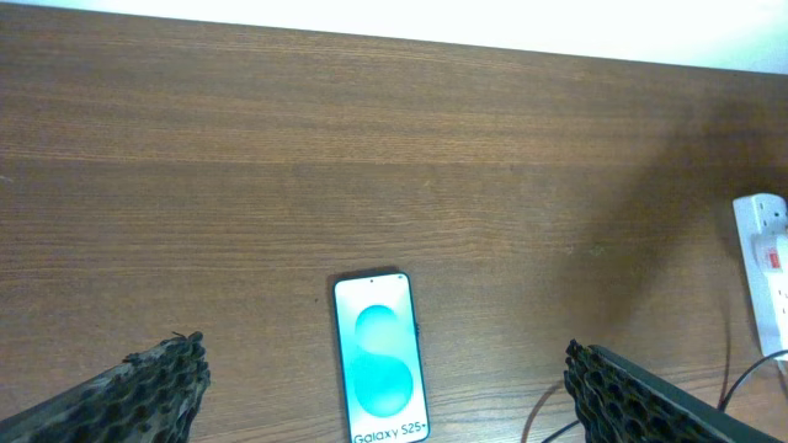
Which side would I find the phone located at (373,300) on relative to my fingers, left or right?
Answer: left
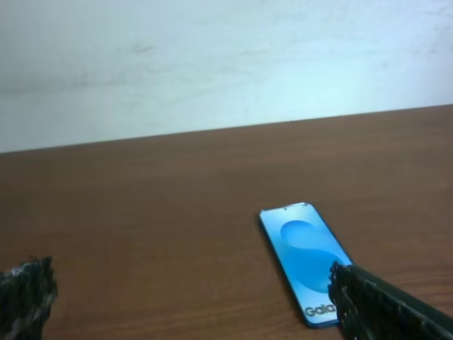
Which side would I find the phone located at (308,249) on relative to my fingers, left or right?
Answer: right
